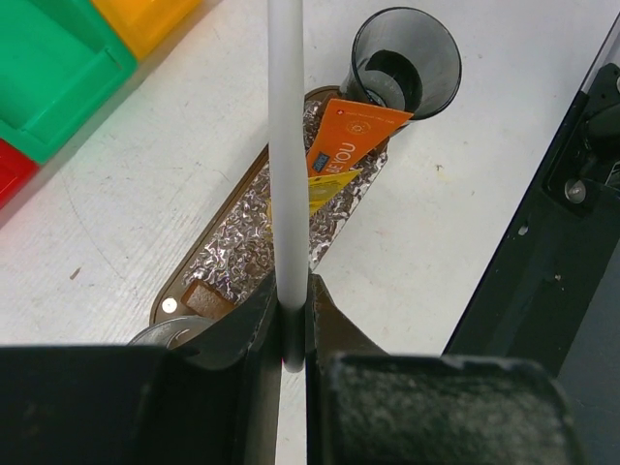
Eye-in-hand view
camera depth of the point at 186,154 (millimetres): 362
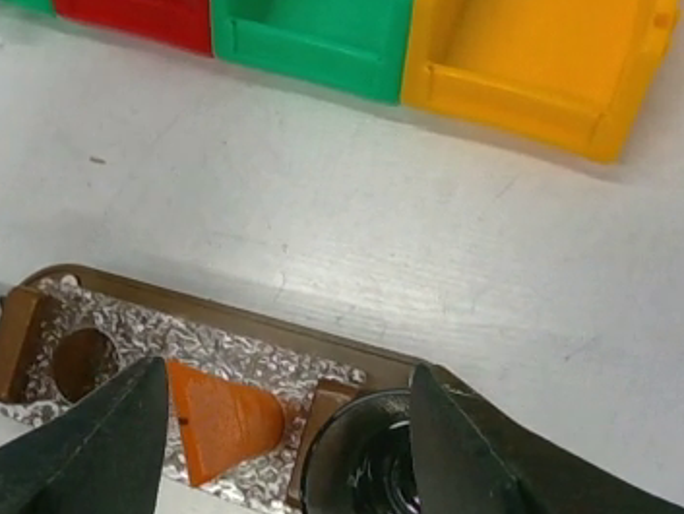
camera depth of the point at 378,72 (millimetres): 429
